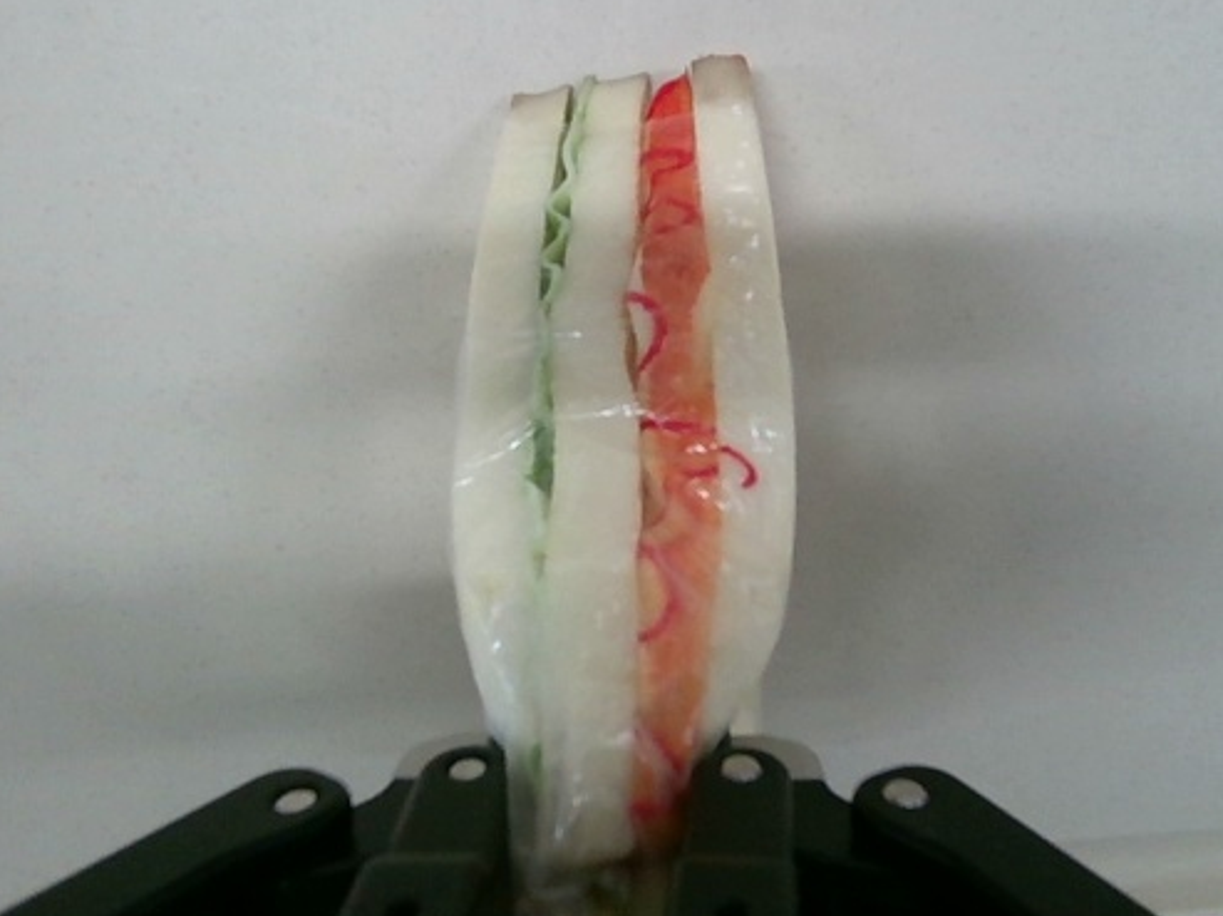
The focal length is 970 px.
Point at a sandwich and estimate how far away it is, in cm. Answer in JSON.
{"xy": [618, 475], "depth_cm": 12.5}
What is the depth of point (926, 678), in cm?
23.3
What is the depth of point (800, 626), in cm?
22.6
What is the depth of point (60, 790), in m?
0.22
